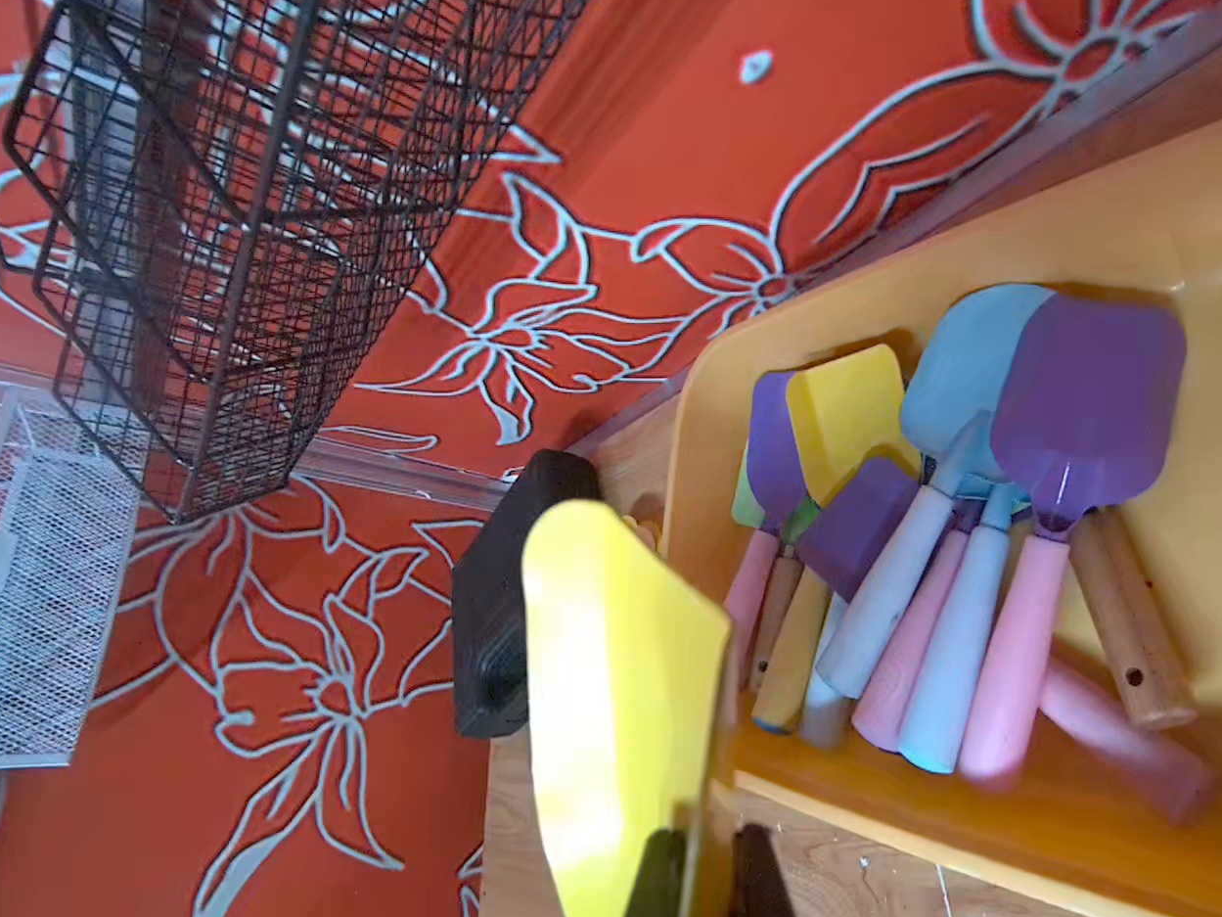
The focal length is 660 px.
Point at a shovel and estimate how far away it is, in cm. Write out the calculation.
Pixel: (1085, 408)
Edge pixels: (997, 784), (1111, 303)
Size in pixels = sqrt((1111 - 997)^2 + (784 - 303)^2) = 494 px
Real size: about 19.6 cm
Depth = focal length * real size / size in pixels = 660 * 19.6 / 494 = 26.2 cm
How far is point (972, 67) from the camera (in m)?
0.35
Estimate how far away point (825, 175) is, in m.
0.42
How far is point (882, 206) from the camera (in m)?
0.44
